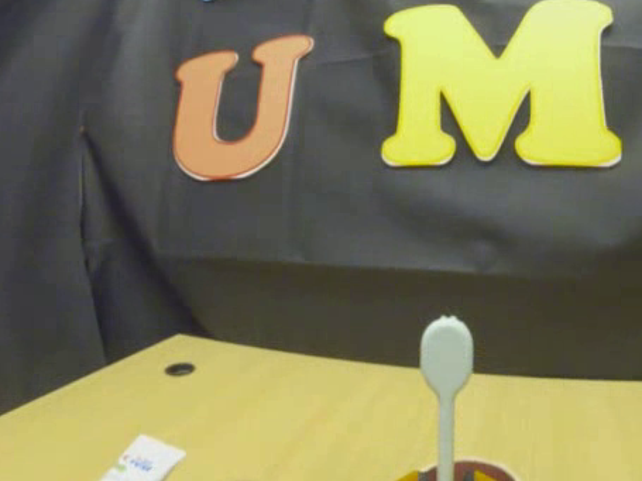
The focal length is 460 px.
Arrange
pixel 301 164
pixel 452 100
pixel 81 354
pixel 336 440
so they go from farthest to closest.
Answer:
pixel 81 354
pixel 301 164
pixel 452 100
pixel 336 440

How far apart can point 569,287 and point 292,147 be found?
51.1cm

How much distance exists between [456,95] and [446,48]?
95 millimetres

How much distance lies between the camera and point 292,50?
761 millimetres

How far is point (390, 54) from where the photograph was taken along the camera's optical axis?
26.96 inches

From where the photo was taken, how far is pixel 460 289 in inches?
25.17

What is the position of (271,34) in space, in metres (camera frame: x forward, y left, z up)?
(0.784, 0.120, 0.444)

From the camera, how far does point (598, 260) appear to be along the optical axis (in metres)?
0.54

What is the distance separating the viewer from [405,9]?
2.194 feet

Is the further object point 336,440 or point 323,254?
point 323,254

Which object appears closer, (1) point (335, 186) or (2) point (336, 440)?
(2) point (336, 440)

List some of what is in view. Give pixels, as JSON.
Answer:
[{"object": "pale green toothbrush", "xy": [445, 413]}]

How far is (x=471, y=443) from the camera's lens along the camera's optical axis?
450mm

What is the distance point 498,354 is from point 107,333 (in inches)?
33.06

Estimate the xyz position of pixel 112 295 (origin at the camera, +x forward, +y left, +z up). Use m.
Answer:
(0.939, 0.482, -0.123)

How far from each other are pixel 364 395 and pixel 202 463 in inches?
10.12

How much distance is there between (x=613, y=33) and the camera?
1.657ft

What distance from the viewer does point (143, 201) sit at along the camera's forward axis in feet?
2.91
